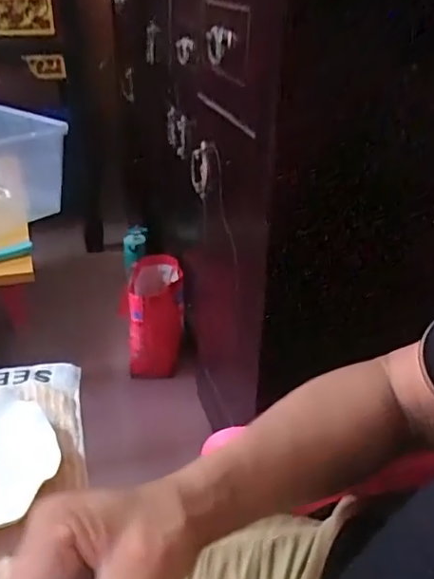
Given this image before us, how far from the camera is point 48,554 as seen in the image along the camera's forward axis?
0.780 ft

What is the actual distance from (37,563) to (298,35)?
65.0 centimetres

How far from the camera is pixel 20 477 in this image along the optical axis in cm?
41.3

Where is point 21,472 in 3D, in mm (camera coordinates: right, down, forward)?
(-151, 142, 418)

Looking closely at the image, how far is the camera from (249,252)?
1.478 meters

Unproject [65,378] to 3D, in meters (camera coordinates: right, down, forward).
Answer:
(-0.156, 0.094, 0.572)

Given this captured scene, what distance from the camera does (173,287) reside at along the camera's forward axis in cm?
145.4

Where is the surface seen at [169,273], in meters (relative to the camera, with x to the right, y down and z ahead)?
(-0.124, -0.029, 1.478)

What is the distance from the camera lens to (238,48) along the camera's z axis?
2.561 feet

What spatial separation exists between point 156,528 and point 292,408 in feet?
0.519

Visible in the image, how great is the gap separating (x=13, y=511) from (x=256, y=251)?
3.767 ft

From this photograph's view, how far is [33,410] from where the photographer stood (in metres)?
0.480

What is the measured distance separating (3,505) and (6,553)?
0.120ft

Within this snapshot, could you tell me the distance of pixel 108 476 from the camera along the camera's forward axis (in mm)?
1472

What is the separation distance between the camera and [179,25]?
1.284 metres

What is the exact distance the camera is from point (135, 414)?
60.75 inches
